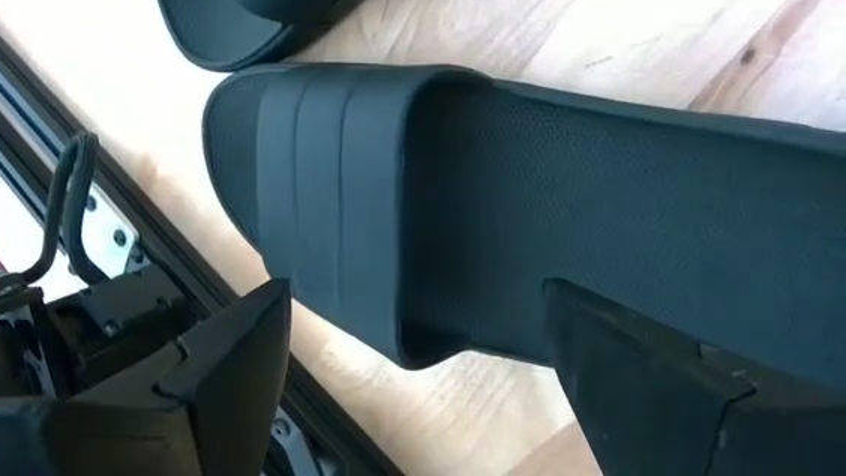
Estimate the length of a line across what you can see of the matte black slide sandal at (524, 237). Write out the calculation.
Physical span ≈ 8.3 cm
Opposite edges: (519, 357), (532, 86)
Apparent span = √((532 − 519)² + (357 − 86)²) = 271 px
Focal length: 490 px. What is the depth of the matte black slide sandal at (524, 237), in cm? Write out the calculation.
Depth = focal length × physical span / apparent span = 490 × 8.3 / 271 = 15.0 cm
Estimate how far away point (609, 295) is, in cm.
13.6
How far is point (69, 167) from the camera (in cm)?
25.6
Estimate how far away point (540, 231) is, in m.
0.14
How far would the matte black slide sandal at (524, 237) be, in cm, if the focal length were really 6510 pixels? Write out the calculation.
Depth = focal length × physical span / apparent span = 6510 × 8.3 / 271 = 199.4 cm
